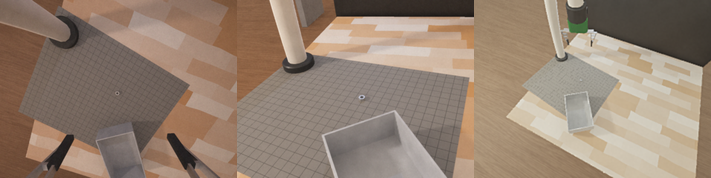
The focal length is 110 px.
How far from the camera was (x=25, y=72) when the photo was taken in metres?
0.976

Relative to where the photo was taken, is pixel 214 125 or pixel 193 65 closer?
pixel 193 65

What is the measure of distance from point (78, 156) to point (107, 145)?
0.431 ft

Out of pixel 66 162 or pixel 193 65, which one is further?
pixel 66 162

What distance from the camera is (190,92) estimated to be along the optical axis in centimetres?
38.9

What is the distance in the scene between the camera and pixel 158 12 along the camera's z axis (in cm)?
33.3

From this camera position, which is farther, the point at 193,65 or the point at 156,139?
the point at 156,139

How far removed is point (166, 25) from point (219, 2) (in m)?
0.164

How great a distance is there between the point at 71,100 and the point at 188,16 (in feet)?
1.536

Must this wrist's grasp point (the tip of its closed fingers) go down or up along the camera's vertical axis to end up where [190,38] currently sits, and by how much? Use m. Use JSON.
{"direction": "up", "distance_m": 0.213}

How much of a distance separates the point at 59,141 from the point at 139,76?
0.402 metres

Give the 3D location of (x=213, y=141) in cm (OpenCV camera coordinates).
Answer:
(37.3, 20.7, 43.4)

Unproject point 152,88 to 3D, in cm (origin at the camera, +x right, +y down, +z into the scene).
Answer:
(11.8, -0.2, 38.6)

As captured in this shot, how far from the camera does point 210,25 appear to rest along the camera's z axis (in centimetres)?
34.0

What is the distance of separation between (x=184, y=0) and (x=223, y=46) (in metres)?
0.190

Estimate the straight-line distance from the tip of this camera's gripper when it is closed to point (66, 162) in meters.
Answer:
0.478

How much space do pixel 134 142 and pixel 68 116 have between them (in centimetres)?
27.2

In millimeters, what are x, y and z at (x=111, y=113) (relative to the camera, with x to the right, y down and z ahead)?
(-25, 90, 408)

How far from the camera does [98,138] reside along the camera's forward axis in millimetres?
373

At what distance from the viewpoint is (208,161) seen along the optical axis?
0.456 m

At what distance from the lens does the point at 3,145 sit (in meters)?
1.153

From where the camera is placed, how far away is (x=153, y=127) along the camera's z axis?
42.1 cm

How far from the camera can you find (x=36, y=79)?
381 millimetres

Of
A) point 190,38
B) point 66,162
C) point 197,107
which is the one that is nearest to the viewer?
point 190,38

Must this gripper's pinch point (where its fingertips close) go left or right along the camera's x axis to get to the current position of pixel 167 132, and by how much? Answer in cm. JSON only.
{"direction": "right", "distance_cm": 18.6}

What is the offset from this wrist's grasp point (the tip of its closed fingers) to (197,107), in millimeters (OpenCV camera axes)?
(287, 16, 279)

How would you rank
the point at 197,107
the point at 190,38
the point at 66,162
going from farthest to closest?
1. the point at 66,162
2. the point at 197,107
3. the point at 190,38
